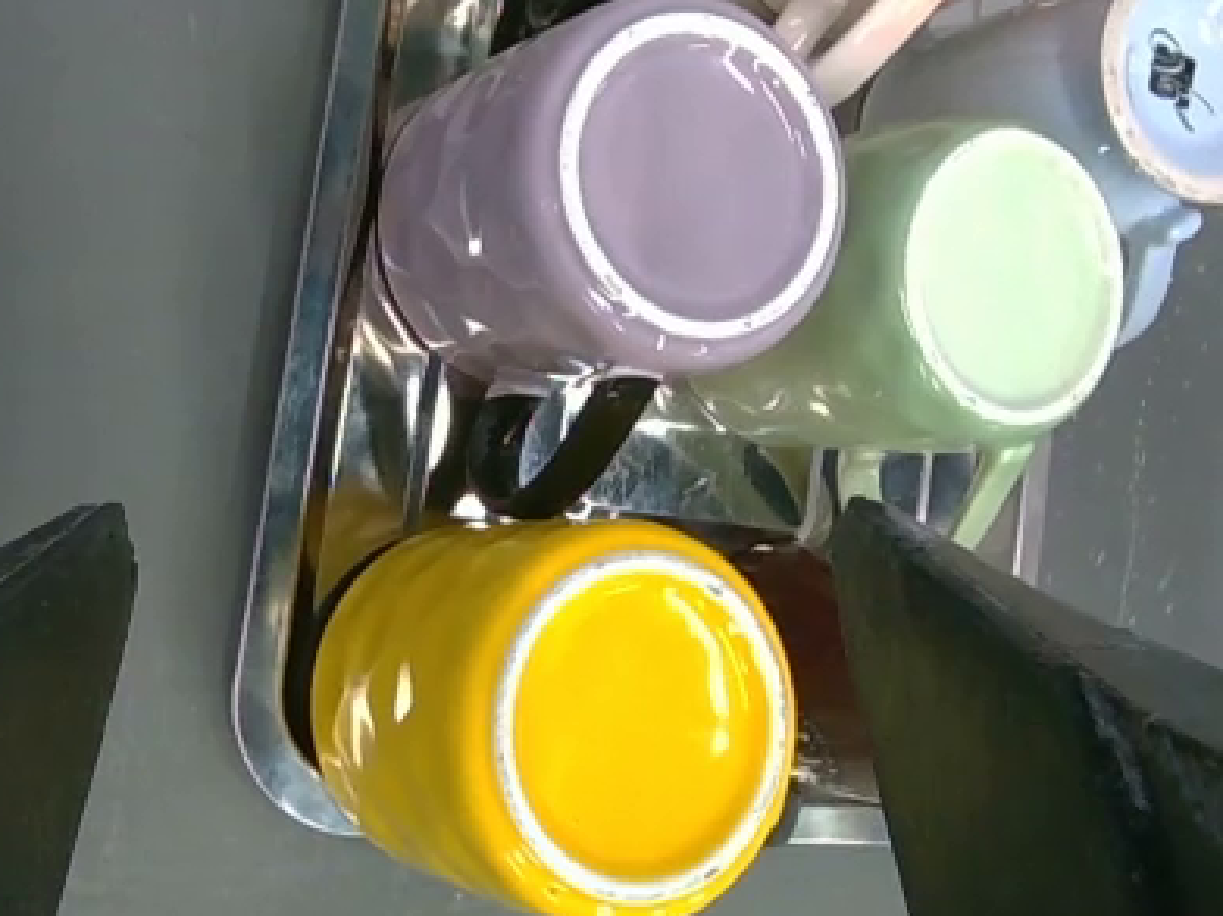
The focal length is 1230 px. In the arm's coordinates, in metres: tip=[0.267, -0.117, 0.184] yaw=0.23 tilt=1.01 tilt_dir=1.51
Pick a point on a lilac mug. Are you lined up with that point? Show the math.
Lilac mug: at (611, 211)
Spot straight below the gripper: (207, 504)
Gap right in the image ≈ 0.064 m
Gap up in the image ≈ 0.060 m
Image right, in the arm's axes = (cos(yaw), sin(yaw)) = (cos(0.23), sin(0.23)) = (0.974, 0.228)
Image up, in the arm's axes = (-sin(yaw), cos(yaw)) = (-0.228, 0.974)
Move = gap right × image right + gap up × image up = 0.064 × (0.974, 0.228) + 0.060 × (-0.228, 0.974) = (0.049, 0.073) m
New position = tip + move = (0.267, -0.117) + (0.049, 0.073) = (0.316, -0.044) m
Distance to move = √(0.049² + 0.073²) = 0.088 m
Lined up (within 0.02 m)? 0.088 ≥ 0.02, so no
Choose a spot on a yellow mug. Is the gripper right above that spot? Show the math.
Yellow mug: at (555, 704)
Spot straight below the gripper: (207, 504)
Gap right in the image ≈ 0.052 m
Gap up in the image ≈ -0.039 m
Image right, in the arm's axes = (cos(yaw), sin(yaw)) = (cos(0.23), sin(0.23)) = (0.974, 0.228)
Image up, in the arm's axes = (-sin(yaw), cos(yaw)) = (-0.228, 0.974)
Move = gap right × image right + gap up × image up = 0.052 × (0.974, 0.228) + (-0.039) × (-0.228, 0.974) = (0.060, -0.026) m
New position = tip + move = (0.267, -0.117) + (0.060, -0.026) = (0.327, -0.143) m
Distance to move = √(0.060² + (-0.026)²) = 0.065 m
Lined up (within 0.02 m)? 0.065 ≥ 0.02, so no
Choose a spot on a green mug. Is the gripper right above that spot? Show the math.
Green mug: at (964, 326)
Spot straight below the gripper: (207, 504)
Gap right in the image ≈ 0.158 m
Gap up in the image ≈ 0.040 m
Image right, in the arm's axes = (cos(yaw), sin(yaw)) = (cos(0.23), sin(0.23)) = (0.974, 0.228)
Image up, in the arm's axes = (-sin(yaw), cos(yaw)) = (-0.228, 0.974)
Move = gap right × image right + gap up × image up = 0.158 × (0.974, 0.228) + 0.040 × (-0.228, 0.974) = (0.145, 0.075) m
New position = tip + move = (0.267, -0.117) + (0.145, 0.075) = (0.412, -0.042) m
Distance to move = √(0.145² + 0.075²) = 0.163 m
Lined up (within 0.02 m)? 0.163 ≥ 0.02, so no
